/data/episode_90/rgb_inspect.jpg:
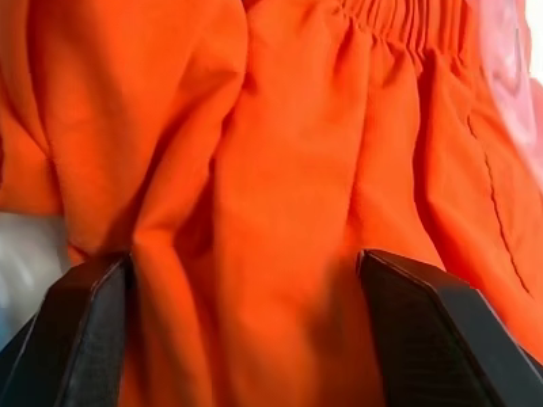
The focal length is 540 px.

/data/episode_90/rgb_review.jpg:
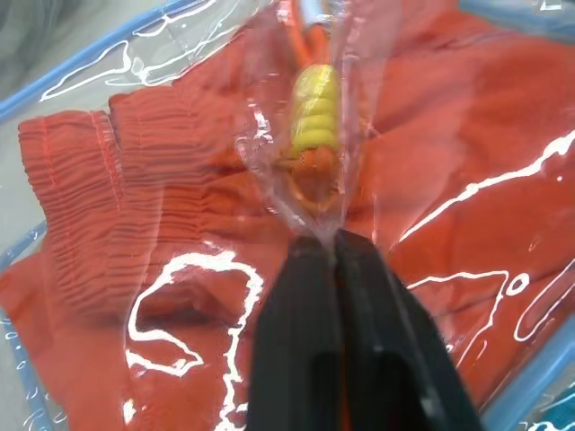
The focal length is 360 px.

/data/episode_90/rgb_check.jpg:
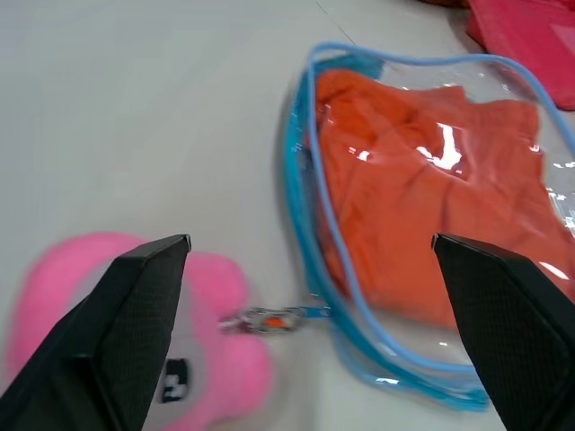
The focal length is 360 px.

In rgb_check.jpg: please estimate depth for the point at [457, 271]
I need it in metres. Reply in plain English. Roughly 0.091 m.
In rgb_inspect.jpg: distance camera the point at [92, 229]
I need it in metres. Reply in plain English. The point at [92, 229] sits about 0.090 m away.
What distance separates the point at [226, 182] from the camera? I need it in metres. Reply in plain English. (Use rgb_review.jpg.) 0.117 m.
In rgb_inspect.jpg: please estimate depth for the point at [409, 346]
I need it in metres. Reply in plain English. 0.082 m from the camera.
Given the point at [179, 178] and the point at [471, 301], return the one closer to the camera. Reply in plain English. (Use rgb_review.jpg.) The point at [471, 301] is nearer.
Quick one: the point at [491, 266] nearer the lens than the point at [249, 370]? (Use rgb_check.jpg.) yep
